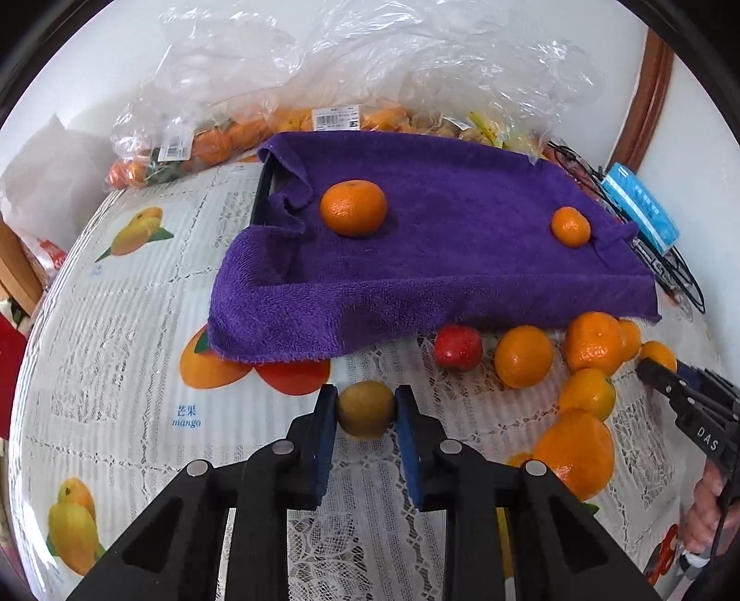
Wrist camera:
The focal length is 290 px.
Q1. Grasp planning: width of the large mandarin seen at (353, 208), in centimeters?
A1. 4.3 cm

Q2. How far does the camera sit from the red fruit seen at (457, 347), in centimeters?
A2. 12.5 cm

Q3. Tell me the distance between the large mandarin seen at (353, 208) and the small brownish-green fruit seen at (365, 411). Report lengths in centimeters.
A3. 11.5 cm

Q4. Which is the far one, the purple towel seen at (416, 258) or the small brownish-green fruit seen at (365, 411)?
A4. the purple towel

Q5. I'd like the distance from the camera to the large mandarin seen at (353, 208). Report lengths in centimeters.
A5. 16.0 cm

